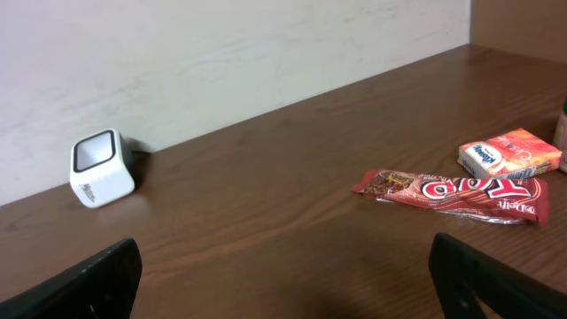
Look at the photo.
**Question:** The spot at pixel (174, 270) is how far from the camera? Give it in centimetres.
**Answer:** 32.4 cm.

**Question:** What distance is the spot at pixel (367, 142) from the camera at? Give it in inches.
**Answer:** 16.7 in.

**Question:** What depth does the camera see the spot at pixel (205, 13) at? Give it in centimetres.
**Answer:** 49.6 cm.

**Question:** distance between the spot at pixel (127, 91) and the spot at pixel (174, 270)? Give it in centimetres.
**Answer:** 36.9 cm.

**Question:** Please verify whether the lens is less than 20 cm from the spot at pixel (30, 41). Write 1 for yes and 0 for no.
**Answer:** 0

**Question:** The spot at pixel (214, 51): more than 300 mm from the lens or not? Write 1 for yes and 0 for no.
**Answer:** 1

